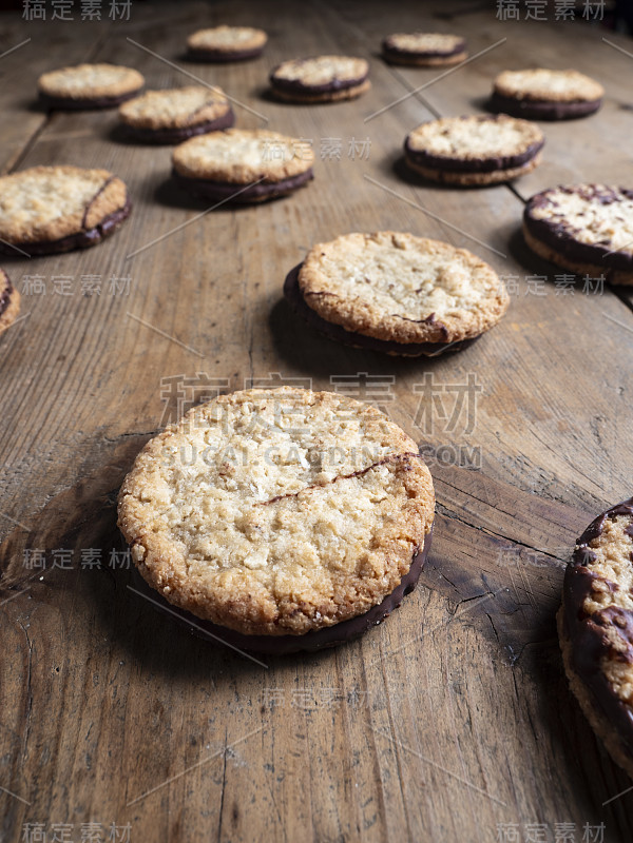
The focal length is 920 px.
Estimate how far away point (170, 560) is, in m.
0.179
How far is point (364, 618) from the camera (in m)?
0.176
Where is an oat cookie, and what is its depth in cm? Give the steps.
Location: (279, 513)
Opposite edges: (118, 517), (433, 509)
Span in the image = √((433 - 118)² + (517 - 509)²) = 315 px
True span ≈ 6.4 cm
Depth = focal length · true span / span in the image = 920 · 6.4 / 315 = 18.7 cm
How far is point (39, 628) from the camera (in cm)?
18.3
